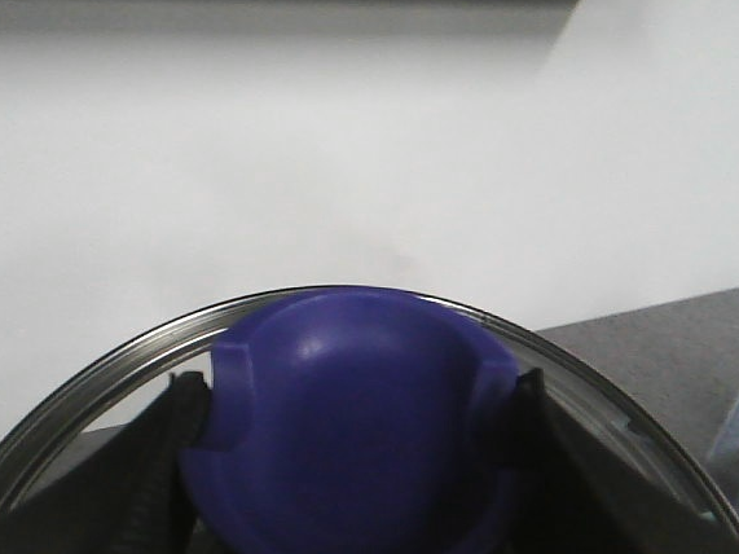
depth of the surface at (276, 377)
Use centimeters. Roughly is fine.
~12 cm.
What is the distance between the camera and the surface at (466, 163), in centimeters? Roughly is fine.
~44 cm.
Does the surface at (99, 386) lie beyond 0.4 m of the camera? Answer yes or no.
No.
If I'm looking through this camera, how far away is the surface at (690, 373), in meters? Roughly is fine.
~0.53 m.
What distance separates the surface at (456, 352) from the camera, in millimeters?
~123 mm.
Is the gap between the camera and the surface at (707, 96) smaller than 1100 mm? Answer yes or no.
Yes.
